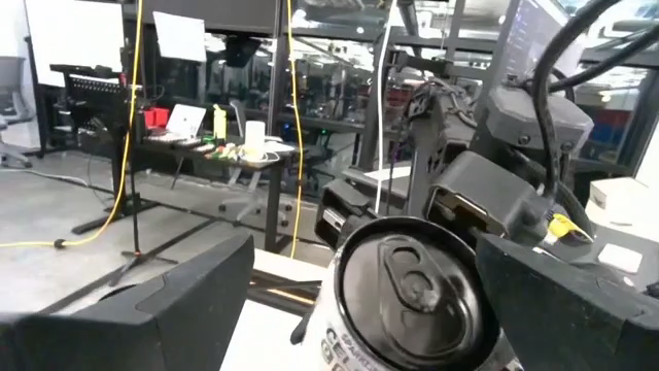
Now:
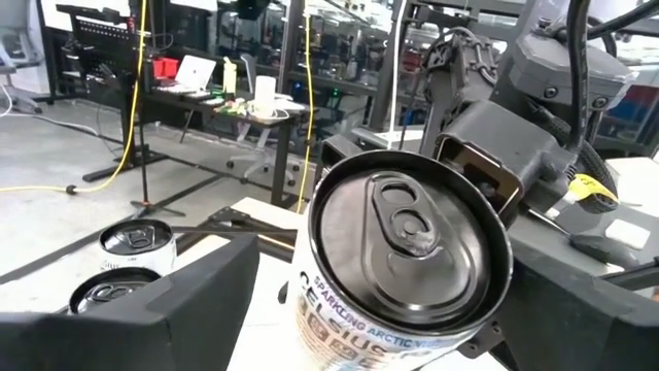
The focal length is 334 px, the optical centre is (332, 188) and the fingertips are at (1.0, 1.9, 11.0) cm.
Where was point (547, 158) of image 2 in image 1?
[527, 206]
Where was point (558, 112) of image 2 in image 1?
[532, 156]
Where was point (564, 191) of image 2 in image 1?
[544, 233]
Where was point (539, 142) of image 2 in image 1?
[518, 191]
